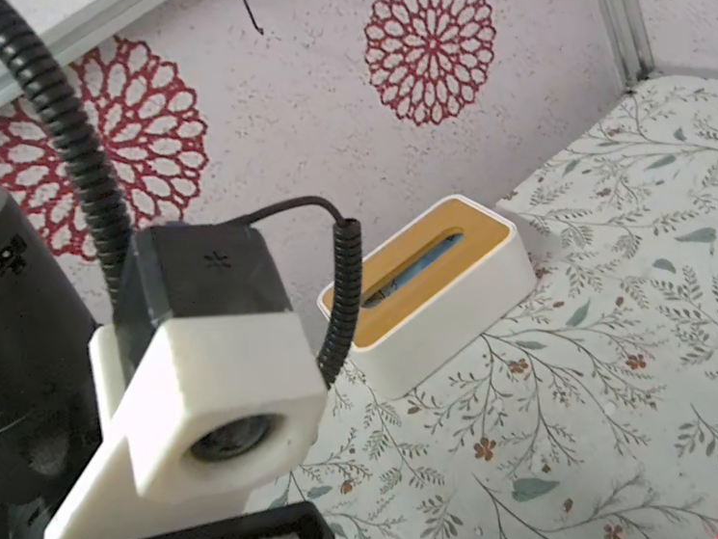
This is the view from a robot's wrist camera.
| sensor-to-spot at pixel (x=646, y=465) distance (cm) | 43 |
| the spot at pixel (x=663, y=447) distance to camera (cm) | 43 |
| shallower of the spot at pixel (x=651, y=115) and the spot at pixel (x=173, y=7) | spot at pixel (x=173, y=7) |
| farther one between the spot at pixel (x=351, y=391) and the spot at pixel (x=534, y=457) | spot at pixel (x=351, y=391) |
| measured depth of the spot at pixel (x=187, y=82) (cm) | 62 |
